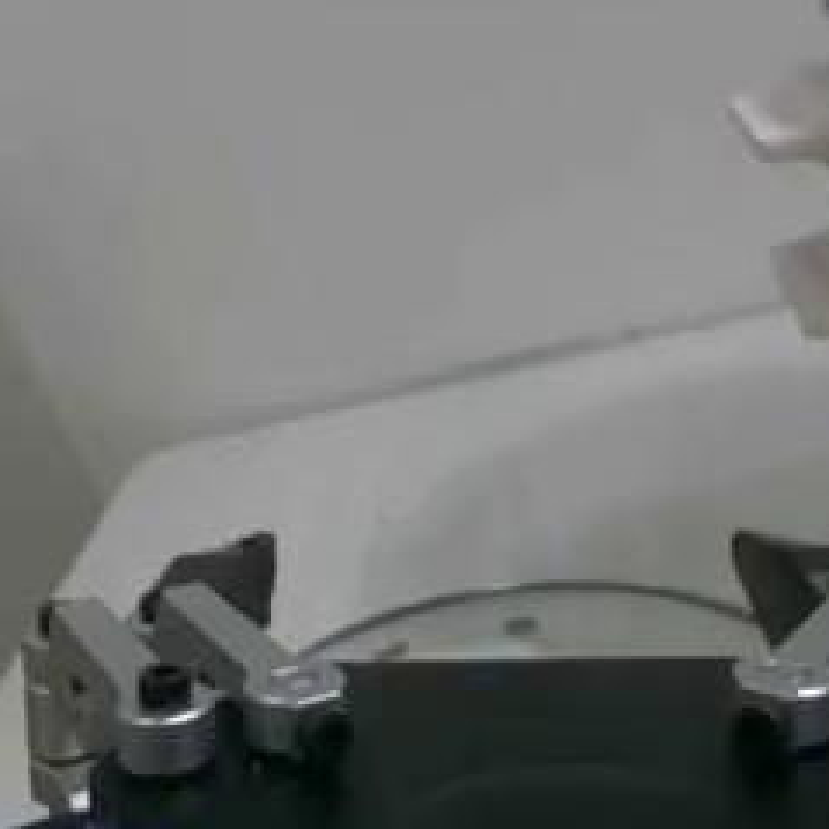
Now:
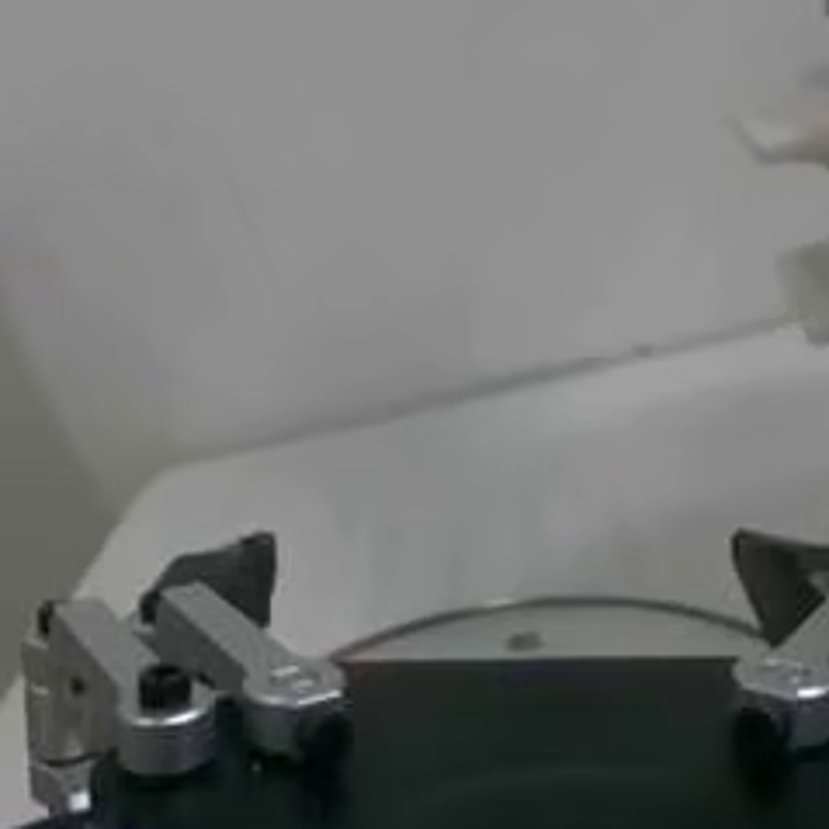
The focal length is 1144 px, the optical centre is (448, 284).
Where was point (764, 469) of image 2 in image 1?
[753, 456]
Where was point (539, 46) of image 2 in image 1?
[531, 33]
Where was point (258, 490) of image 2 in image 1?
[250, 475]
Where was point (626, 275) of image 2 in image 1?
[615, 261]
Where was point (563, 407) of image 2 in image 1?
[553, 392]
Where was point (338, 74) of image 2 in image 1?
[330, 59]
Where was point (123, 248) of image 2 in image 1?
[114, 231]
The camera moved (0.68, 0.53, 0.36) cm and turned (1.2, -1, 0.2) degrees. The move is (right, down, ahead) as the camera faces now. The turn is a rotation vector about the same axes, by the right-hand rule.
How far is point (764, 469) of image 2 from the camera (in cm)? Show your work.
Same point in image 1: (753, 456)
Lens distortion: small
With the camera's turn undone = (753, 456) rotated by (-1.2, 1, -0.2) degrees = (776, 480)
Shift in x = 776 - 764 = 12 px
Pixels from centre = 776 - 448 = 328 px
Depth = (focal length * move right - pixels from centre * move ahead) / shift = (1144 * 0.68 - 328 * 0.36) / 12 = (777.92 - 118.08) / 12 = 659.84 / 12 = 55.0 cm
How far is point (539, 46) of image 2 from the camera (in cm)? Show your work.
Same point in image 1: (531, 33)
Lens distortion: small
With the camera's turn undone = (531, 33) rotated by (-1.2, 1, -0.2) degrees = (550, 57)
Shift in x = 550 - 539 = 11 px
Pixels from centre = 550 - 448 = 102 px
Depth = (focal length * move right - pixels from centre * move ahead) / shift = (1144 * 0.68 - 102 * 0.36) / 11 = (777.92 - 36.72) / 11 = 741.2 / 11 = 67.4 cm
